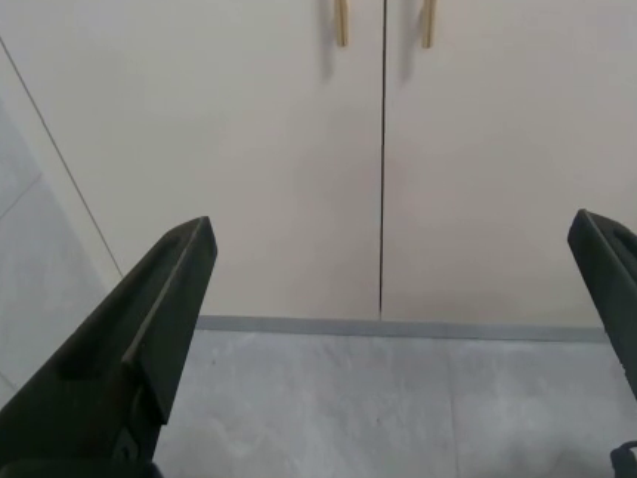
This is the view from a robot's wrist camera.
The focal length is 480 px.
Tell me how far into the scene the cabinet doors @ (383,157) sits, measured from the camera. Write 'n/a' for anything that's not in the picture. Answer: 549 millimetres.
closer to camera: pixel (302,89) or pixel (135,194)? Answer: Pixel (302,89).
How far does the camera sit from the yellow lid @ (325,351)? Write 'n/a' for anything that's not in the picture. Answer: n/a
